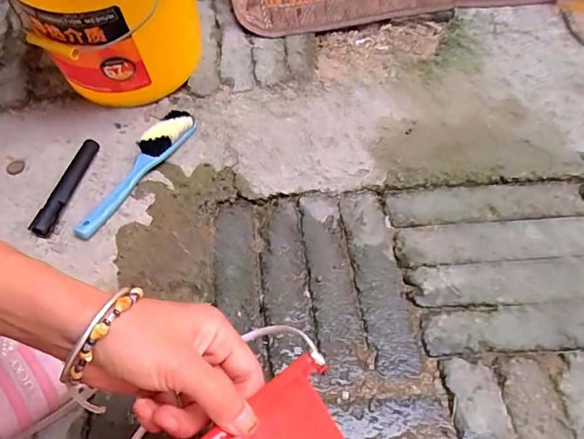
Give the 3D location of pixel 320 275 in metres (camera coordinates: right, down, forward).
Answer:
(0.032, 0.064, 0.550)

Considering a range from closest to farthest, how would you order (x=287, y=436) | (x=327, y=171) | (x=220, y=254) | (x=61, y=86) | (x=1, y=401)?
(x=287, y=436)
(x=1, y=401)
(x=220, y=254)
(x=327, y=171)
(x=61, y=86)

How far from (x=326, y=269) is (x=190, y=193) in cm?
20.5

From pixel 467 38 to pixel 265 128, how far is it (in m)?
0.374

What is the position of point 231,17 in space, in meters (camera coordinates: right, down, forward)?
(-0.101, -0.337, 0.789)

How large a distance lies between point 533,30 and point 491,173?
0.346 m

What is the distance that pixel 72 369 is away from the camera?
25.5 cm

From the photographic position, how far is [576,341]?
519 millimetres

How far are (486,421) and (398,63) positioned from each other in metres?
0.534

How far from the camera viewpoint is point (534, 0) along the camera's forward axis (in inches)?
33.60

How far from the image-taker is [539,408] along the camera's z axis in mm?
476

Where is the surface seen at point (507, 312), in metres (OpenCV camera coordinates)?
(0.234, 0.101, 0.537)

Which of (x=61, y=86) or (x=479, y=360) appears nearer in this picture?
(x=479, y=360)

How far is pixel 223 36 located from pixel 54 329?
63.8cm

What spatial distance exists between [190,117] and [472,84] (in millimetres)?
425

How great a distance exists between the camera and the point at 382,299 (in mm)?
538

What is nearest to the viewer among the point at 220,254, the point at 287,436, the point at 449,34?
the point at 287,436

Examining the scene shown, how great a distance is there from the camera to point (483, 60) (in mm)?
763

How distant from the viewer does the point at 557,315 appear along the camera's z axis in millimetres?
534

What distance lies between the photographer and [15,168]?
25.14 inches

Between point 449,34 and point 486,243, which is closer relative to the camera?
point 486,243

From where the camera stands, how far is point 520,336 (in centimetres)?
52.1

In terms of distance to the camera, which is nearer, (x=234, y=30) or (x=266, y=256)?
(x=266, y=256)
